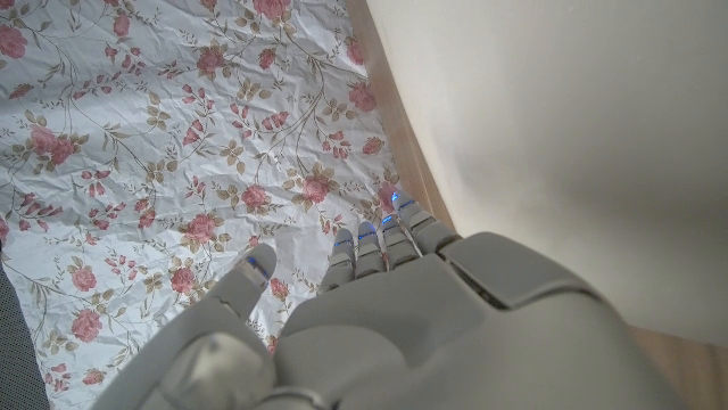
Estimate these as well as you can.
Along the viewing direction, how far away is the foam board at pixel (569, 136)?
10.9 centimeters
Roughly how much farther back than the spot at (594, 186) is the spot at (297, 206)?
41.7 centimeters
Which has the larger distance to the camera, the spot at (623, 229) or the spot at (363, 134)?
The spot at (363, 134)
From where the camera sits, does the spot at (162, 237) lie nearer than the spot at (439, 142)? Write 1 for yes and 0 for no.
0
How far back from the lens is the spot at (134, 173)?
52.6 centimeters
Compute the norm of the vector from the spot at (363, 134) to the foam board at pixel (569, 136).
45.5 centimeters
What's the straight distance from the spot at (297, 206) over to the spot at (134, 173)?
34.3 centimeters
